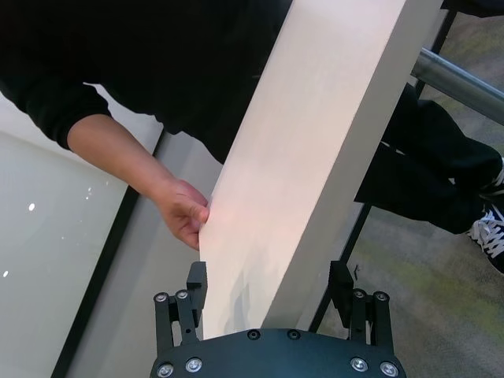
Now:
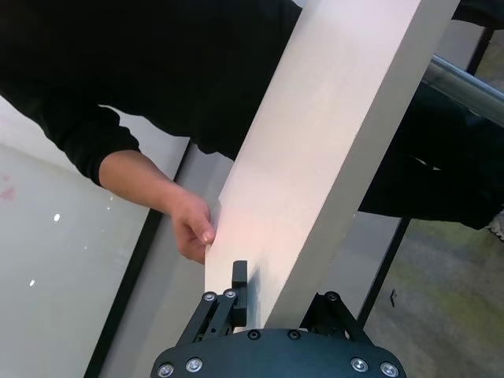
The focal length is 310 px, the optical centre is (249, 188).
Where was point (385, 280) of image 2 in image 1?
[350, 257]
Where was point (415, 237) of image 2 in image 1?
[377, 216]
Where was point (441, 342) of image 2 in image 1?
[394, 307]
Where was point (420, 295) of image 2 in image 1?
[379, 267]
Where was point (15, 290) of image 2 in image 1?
out of view
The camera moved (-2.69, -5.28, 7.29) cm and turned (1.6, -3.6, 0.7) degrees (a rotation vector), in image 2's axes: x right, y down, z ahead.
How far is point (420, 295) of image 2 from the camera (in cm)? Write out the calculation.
Match in image 1: (379, 267)
Lens distortion: small
With the camera's turn undone = (379, 267) rotated by (-1.6, 3.6, -0.7) degrees = (405, 277)
Disparity in y = 277 - 295 = -18 px
Pixels from centre = 277 - 188 = 89 px
Depth = (focal length * move down - pixels from centre * move ahead) / disparity = (310 * (-5.28) - 89 * 7.29) / (-18) = (-1636.8 - 648.81) / (-18) = -2285.61 / (-18) = 127.0 cm
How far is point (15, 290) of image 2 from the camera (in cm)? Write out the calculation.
Match in image 1: out of view, so can't triangulate
Depth ≈ 128.2 cm
